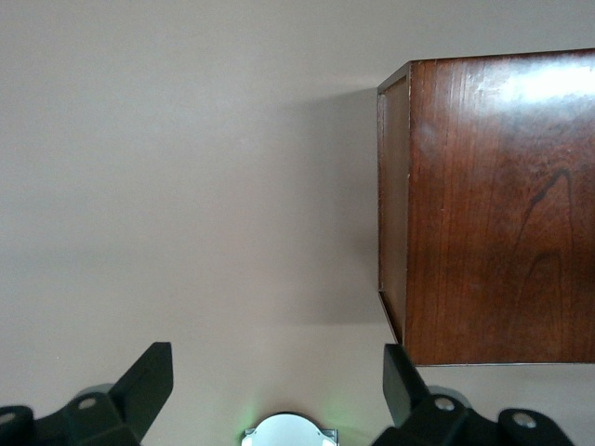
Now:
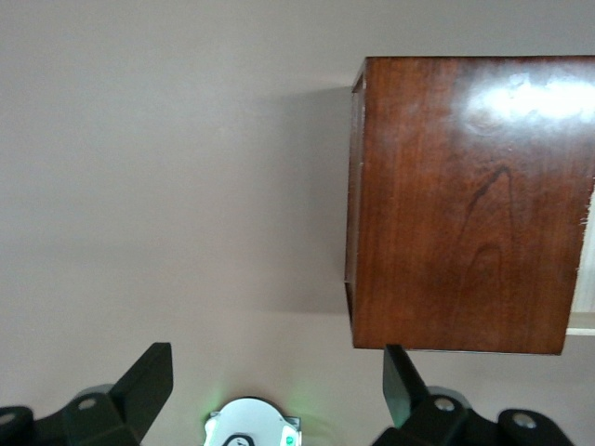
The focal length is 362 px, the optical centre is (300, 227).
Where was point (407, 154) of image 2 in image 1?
[458, 162]
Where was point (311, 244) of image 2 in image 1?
[342, 254]
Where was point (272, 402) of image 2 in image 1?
[308, 416]
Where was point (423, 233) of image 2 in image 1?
[476, 244]
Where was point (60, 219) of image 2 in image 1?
[78, 244]
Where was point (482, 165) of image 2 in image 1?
[539, 169]
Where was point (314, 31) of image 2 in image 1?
[335, 31]
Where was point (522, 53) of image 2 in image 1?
[558, 40]
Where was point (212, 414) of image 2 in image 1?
[247, 432]
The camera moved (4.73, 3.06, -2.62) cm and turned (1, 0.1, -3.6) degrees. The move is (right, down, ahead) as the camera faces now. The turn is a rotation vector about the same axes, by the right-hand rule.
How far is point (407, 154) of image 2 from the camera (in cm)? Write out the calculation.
In image 1: (458, 162)
Lens distortion: small
With the camera's turn undone = (458, 162) rotated by (-1, -0.1, 3.6) degrees = (460, 179)
Disparity in x = 460 - 407 = 53 px
Pixels from centre = 460 - 300 = 160 px
Depth = (focal length * move right - pixels from centre * move ahead) / disparity = (362 * 4.73 - 160 * (-2.62)) / 53 = (1712.26 - (-419.2)) / 53 = 2131.46 / 53 = 40.2 cm
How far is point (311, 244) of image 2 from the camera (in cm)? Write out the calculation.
In image 1: (342, 254)
Lens distortion: small
With the camera's turn undone = (342, 254) rotated by (-1, -0.1, 3.6) degrees = (339, 263)
Disparity in x = 339 - 311 = 28 px
Pixels from centre = 339 - 300 = 39 px
Depth = (focal length * move right - pixels from centre * move ahead) / disparity = (362 * 4.73 - 39 * (-2.62)) / 28 = (1712.26 - (-102.18)) / 28 = 1814.44 / 28 = 64.8 cm
